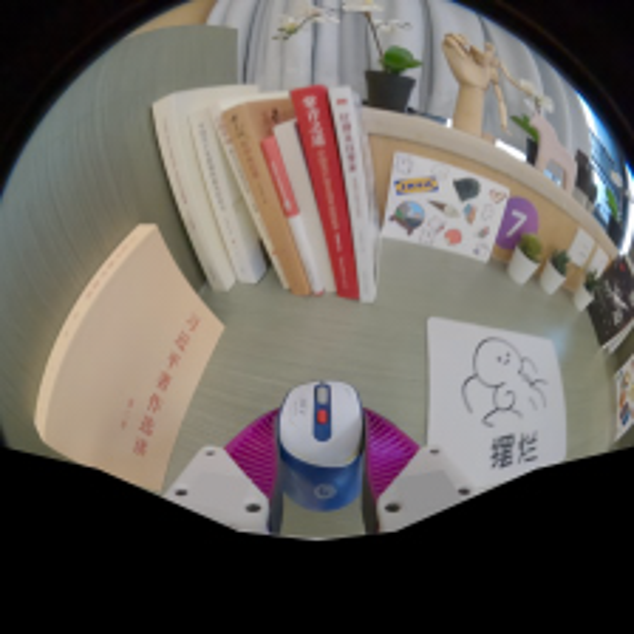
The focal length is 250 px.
Operator: Is the spot at pixel <247, 168> located more distant from the camera compared to the spot at pixel <338, 352>? Write 1 for yes and 0 for no.
Robot: 0
Operator: Is the spot at pixel <324, 488> located more distant from the camera compared to the spot at pixel <465, 151>? Write 1 for yes and 0 for no.
Robot: 0
Operator: Is the spot at pixel <462, 437> located more distant from the camera compared to the spot at pixel <417, 264>? Write 1 for yes and 0 for no.
Robot: 0
Operator: How far does the camera sit from the spot at pixel <417, 120>? Use a full sentence.
Robot: The spot at pixel <417, 120> appears at a camera distance of 9.6 in.
Operator: Determine the distance from the spot at pixel <324, 488> to the spot at pixel <417, 120>. Use a full sentence.
Robot: The distance of the spot at pixel <324, 488> from the spot at pixel <417, 120> is about 16.4 in.
